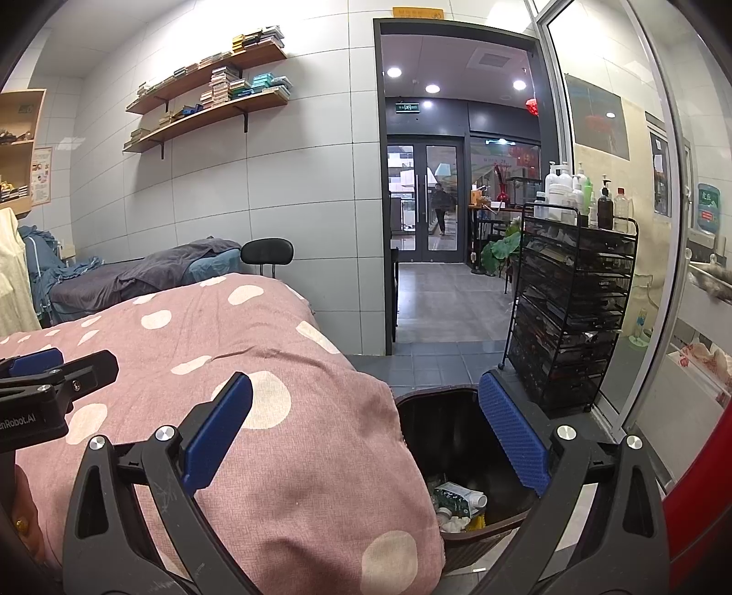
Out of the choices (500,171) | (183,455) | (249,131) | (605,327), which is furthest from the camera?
(500,171)

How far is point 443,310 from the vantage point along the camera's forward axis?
8.624 ft

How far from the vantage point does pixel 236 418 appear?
93 mm

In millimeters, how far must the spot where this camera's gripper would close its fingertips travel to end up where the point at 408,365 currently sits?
1445

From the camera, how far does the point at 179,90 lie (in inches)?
44.15

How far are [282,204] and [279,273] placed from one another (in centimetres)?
38.3

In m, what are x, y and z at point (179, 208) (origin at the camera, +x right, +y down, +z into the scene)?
(-1.205, -0.563, 1.439)

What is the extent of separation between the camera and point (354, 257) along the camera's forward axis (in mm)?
1456

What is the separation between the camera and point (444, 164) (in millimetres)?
3985

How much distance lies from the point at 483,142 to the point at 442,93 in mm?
1020

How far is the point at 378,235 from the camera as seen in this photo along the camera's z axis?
4.617 ft

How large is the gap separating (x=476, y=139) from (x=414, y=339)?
138.60 inches

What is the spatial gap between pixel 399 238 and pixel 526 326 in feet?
11.488

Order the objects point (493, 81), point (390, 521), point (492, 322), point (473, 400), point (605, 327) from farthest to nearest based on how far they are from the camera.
1. point (493, 81)
2. point (492, 322)
3. point (605, 327)
4. point (473, 400)
5. point (390, 521)

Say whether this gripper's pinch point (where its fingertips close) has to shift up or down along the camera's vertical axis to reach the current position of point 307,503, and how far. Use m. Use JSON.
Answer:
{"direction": "down", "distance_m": 0.099}

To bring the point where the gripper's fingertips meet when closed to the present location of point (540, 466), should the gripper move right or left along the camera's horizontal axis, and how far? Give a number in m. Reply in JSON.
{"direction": "right", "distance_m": 0.050}

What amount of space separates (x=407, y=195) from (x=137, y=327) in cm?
431.9

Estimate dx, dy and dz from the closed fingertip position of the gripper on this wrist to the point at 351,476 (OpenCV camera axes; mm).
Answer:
(-13, 98, 50)

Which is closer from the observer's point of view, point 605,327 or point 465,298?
point 605,327

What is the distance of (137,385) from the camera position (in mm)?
230

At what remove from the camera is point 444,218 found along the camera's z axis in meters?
4.287

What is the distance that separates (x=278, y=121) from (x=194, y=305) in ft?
4.065

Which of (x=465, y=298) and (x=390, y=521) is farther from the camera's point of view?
(x=465, y=298)

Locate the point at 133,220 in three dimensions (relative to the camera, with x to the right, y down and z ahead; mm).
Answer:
(-1731, -558, 1488)

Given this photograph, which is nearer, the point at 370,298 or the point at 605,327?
the point at 605,327

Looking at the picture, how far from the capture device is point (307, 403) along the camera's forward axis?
220 millimetres

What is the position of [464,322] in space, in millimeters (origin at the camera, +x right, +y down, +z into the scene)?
(829, 225, 2332)
